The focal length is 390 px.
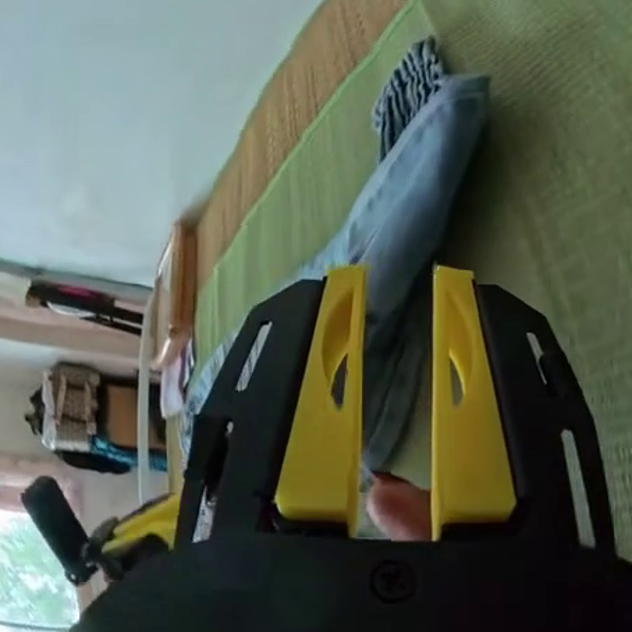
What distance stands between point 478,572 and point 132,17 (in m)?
0.910

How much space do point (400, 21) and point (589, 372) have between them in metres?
0.441

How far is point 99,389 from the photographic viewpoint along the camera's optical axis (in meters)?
2.478

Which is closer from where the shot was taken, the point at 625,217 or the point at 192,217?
the point at 625,217

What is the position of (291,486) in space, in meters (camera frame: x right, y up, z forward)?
(-0.005, -0.030, 0.068)

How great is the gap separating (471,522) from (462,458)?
12mm

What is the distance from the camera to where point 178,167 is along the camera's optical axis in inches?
39.61

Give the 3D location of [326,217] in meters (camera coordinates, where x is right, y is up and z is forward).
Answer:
(0.011, 0.123, 0.486)

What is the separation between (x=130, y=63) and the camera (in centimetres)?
69.5

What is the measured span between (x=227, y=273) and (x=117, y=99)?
19.23 inches

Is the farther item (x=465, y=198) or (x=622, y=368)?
(x=465, y=198)

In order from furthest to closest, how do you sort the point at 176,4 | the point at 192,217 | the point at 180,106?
1. the point at 192,217
2. the point at 180,106
3. the point at 176,4

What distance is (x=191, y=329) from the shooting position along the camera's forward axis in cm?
107.8

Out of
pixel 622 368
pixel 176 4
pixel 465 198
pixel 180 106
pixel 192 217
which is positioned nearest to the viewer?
pixel 622 368

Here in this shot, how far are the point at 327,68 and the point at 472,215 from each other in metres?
0.421

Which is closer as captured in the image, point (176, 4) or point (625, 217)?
point (625, 217)

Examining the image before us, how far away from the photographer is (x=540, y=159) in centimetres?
22.0

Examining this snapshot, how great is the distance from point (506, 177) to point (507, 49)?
4.69 inches

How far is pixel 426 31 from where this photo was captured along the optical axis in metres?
0.339

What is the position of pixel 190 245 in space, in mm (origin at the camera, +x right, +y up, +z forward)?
(-385, 204, 1159)

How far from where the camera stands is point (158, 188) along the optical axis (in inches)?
42.17

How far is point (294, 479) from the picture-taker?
69 mm

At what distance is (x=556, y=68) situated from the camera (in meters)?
0.208
